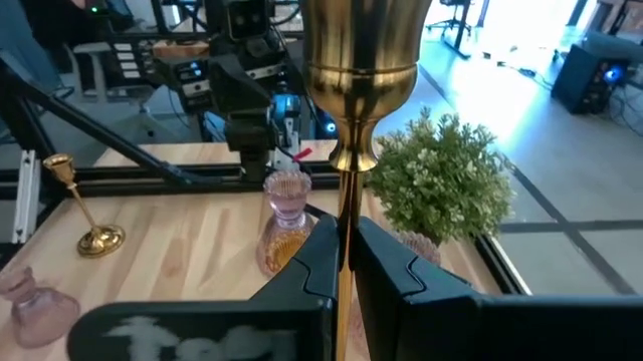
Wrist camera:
Tell me the distance between the camera and the spot at pixel (561, 191). (Unit: cm) Just the number. Answer: 202.8
Could you estimate how much farther the spot at pixel (536, 51) is from the camera than the spot at pixel (243, 68)? (Unit: cm) Just the number. Answer: 348.3
Need depth of the spot at pixel (295, 220) from the camera. (Unit: cm) Just the number. Answer: 28.1
